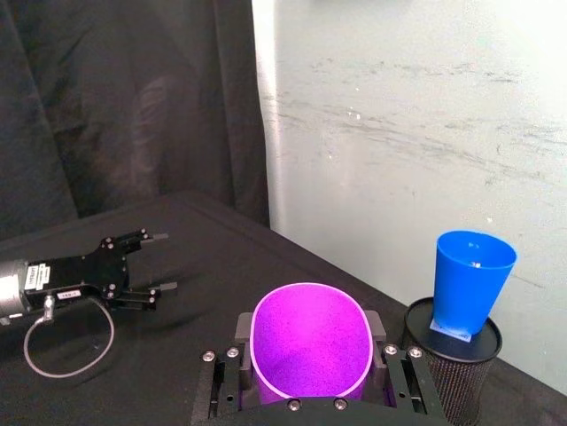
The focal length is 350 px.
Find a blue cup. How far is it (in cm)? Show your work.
Position in the image: (459, 301)
Edges: (471, 334), (477, 233)
Apparent size = √((477 − 471)² + (334 − 233)²) = 101 px
Real size ≈ 9.3 cm
Distance = focal length × real size / apparent size = 350 × 9.3 / 101 = 32.2 cm
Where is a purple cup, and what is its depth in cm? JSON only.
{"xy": [310, 333], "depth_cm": 16.8}
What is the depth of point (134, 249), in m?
0.439
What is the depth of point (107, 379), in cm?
39.5
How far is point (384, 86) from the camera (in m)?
0.715
